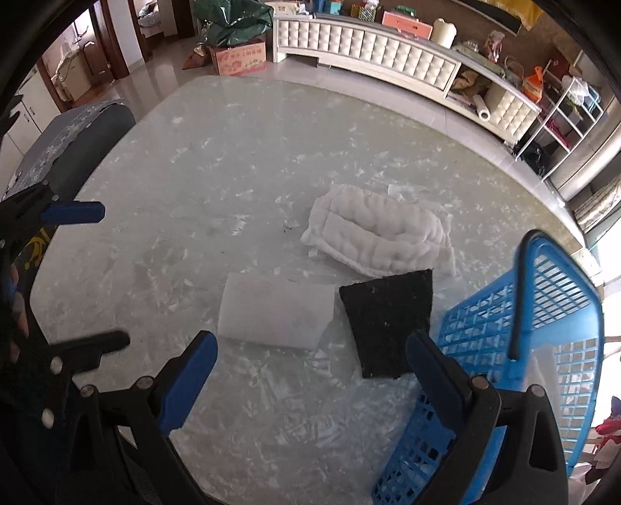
Check whether the distance from the camera to the pale marbled table at [233, 163] exceeds 16 cm. yes
Work out how far point [170, 173] is from the camera's viewpoint. Answer in cm. 22.2
Tell me the distance between the pale marbled table at [233, 163] and point [380, 200]. Answer in cm. 15.9
How far is point [365, 174] from point [396, 114]? Answer in cm. 15.8
